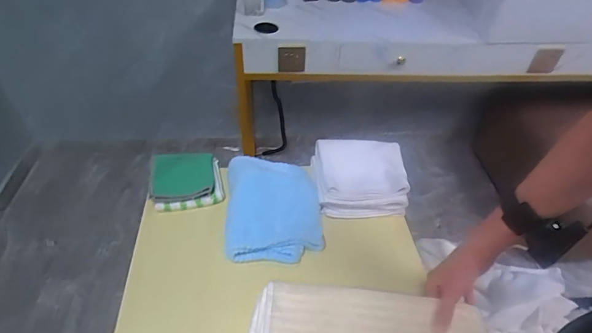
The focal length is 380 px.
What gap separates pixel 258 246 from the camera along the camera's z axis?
0.65 meters

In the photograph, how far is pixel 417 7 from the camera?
138.4 centimetres

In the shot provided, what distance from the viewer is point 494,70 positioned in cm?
129.3

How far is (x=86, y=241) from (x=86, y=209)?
0.26m

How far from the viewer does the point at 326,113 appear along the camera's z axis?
1.89 m

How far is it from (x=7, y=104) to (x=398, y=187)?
171.2 cm

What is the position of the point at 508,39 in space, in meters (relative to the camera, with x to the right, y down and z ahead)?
(0.697, -0.415, 1.251)

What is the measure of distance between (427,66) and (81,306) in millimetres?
1476

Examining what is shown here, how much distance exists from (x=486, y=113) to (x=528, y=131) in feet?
0.74

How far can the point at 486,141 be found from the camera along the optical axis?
1.99 m

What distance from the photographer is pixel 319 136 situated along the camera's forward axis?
1957 mm

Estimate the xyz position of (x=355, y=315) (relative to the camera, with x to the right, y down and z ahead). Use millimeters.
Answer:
(87, 218, 559)

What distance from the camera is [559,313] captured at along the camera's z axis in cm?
84.5

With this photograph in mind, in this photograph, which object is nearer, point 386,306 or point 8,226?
point 386,306

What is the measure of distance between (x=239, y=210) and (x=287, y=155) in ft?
4.29

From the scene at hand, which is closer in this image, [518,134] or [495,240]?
[495,240]

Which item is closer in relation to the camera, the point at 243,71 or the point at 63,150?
the point at 243,71

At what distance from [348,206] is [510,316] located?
0.47 m

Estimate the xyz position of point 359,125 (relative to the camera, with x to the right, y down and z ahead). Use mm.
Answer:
(322, -210, 1938)

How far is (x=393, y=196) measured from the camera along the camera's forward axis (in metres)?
0.72

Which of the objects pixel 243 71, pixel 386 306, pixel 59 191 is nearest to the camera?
pixel 386 306

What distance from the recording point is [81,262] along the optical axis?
1.52 m

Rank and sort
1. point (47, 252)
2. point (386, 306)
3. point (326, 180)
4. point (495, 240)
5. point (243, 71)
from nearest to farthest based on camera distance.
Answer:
point (495, 240), point (386, 306), point (326, 180), point (243, 71), point (47, 252)
